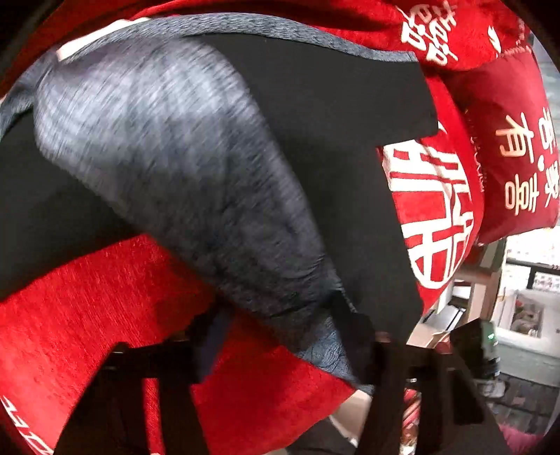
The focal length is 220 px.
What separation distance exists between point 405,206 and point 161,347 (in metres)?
0.259

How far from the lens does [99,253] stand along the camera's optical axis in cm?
8.7

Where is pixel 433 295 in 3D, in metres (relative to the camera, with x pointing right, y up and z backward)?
(0.249, -0.094, -0.280)

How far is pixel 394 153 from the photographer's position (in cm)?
21.6

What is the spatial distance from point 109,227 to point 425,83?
40.0cm

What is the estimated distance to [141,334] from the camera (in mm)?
99

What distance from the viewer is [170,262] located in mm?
107

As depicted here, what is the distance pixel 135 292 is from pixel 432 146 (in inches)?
14.95

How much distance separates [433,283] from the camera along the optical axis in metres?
0.269

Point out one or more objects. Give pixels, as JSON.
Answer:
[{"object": "red cover", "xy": [88, 315]}, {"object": "pants", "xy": [315, 147]}, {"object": "wide grey-blue side panel", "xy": [168, 168]}]

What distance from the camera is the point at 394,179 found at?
0.704 feet

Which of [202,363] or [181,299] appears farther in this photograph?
[181,299]

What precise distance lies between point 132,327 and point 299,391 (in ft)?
0.500

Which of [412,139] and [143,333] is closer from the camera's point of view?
[143,333]

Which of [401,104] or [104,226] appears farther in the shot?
[401,104]

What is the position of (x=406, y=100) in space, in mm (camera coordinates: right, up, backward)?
(156, 171, -196)

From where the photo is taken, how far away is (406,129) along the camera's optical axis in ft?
0.685

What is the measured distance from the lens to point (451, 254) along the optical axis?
276 mm
